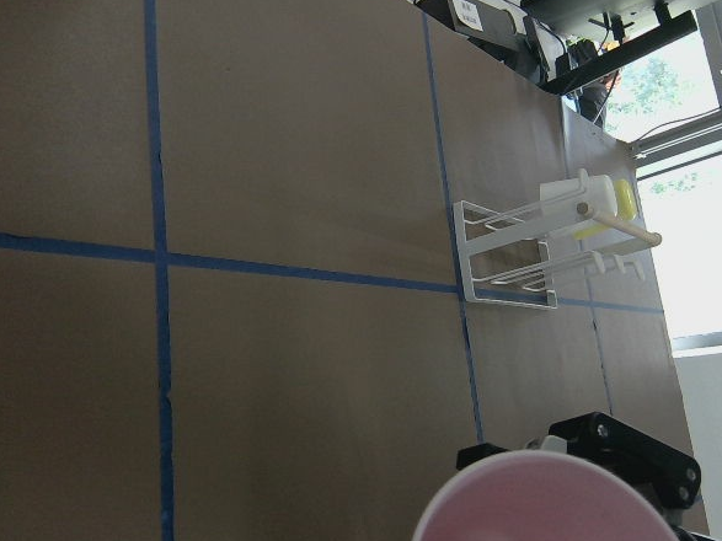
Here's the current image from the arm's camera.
<question>Estimate the camera's range to the surface at column 281, row 244. Give it in m.</question>
<answer>0.525m</answer>
<question>The surface at column 3, row 166 and the surface at column 281, row 244: distance, in m?</question>
<answer>0.224m</answer>
<question>how far behind the surface at column 3, row 166, depth-wise, is the surface at column 442, row 467, in m?</question>
<answer>0.243m</answer>
<question>What's the range from the camera to the surface at column 496, row 16, in m?</question>
<answer>1.074m</answer>
<question>i need the depth for the surface at column 576, row 315
Give it in m.</question>
<answer>0.947m</answer>
<question>Of the surface at column 161, row 289 and the surface at column 447, row 321, which has the smaller depth?</question>
<answer>the surface at column 161, row 289</answer>
<question>Now find how far the surface at column 496, row 16 is from the surface at column 161, row 289. Give it in m.</question>
<answer>0.902m</answer>
